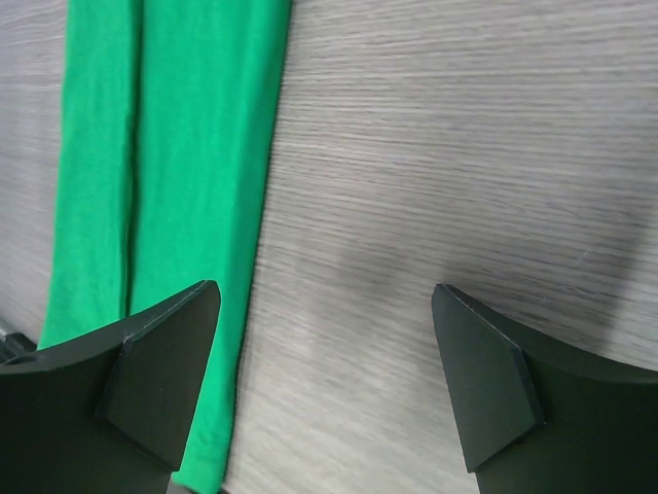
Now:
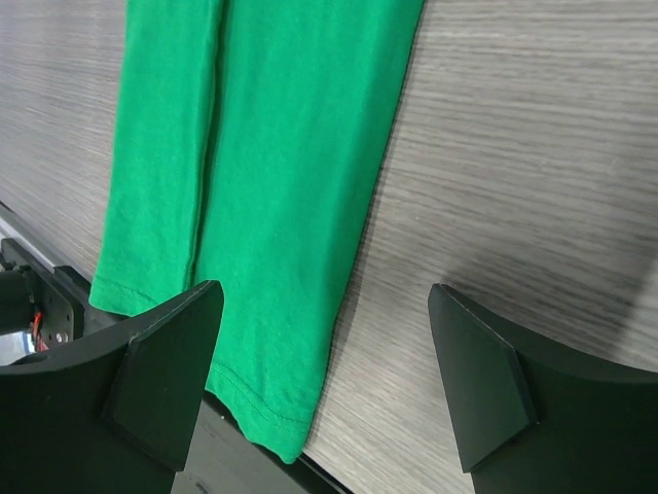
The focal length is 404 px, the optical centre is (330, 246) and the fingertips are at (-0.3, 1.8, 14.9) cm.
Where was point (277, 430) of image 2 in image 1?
[197, 469]
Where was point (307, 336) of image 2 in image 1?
[215, 383]
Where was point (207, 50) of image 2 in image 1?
[123, 151]
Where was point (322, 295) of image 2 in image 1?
[221, 348]
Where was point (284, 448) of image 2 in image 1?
[203, 485]
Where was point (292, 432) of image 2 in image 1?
[209, 470]
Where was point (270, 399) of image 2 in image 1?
[190, 443]
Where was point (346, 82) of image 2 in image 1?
[226, 180]
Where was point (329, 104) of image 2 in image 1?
[216, 195]
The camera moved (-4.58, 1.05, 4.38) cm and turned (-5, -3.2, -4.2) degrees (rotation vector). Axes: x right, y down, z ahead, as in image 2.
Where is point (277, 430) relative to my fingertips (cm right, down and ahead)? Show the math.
In image 1: (197, 469)
Lens distortion: small
Corrected for the turn = (197, 469) rotated by (5, 3.2, 4.2) degrees = (213, 413)
Disparity in x = 213 - 277 = -64 px
Pixels from centre = 213 - 330 = -117 px
Depth = (focal length · move right - pixels from centre · move ahead) / disparity = (404 · (-4.58) - (-117) · 4.38) / (-64) = (-1850.32 - (-512.46)) / (-64) = -1337.86 / (-64) = 20.9 cm
Right of the camera = (x - centre x) · depth / focal length = (277 - 330) · 20.9 / 404 = -2.7 cm
Down from the camera = (y - centre y) · depth / focal length = (430 - 246) · 20.9 / 404 = 9.5 cm
Offset = (right, down, depth) - fingertips = (-2.7, 9.5, 20.9) - (-0.3, 1.8, 14.9) = (-2.4, 7.7, 6.0) cm
Between the fingers? no
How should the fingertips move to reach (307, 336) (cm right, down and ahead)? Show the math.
In image 1: (215, 383)
Lens distortion: small
Corrected for the turn = (215, 383) rotated by (5, 3.2, 4.2) degrees = (233, 336)
Disparity in x = 233 - 307 = -74 px
Pixels from centre = 233 - 330 = -97 px
Depth = (focal length · move right - pixels from centre · move ahead) / disparity = (404 · (-4.58) - (-97) · 4.38) / (-74) = (-1850.32 - (-424.86)) / (-74) = -1425.46 / (-74) = 19.3 cm
Right of the camera = (x - centre x) · depth / focal length = (307 - 330) · 19.3 / 404 = -1.1 cm
Down from the camera = (y - centre y) · depth / focal length = (336 - 246) · 19.3 / 404 = 4.3 cm
Offset = (right, down, depth) - fingertips = (-1.1, 4.3, 19.3) - (-0.3, 1.8, 14.9) = (-0.8, 2.5, 4.4) cm
Between the fingers? no
